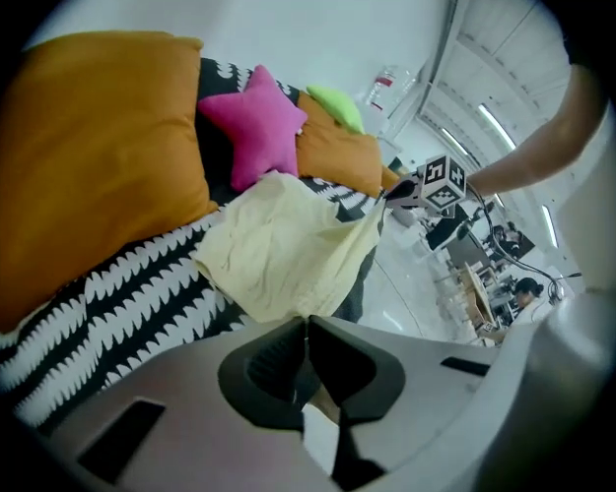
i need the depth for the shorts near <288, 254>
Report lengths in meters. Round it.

~0.26 m

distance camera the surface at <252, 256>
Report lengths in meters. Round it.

~0.23 m

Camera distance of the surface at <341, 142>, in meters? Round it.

~0.53 m

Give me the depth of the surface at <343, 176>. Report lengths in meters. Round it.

~0.59 m

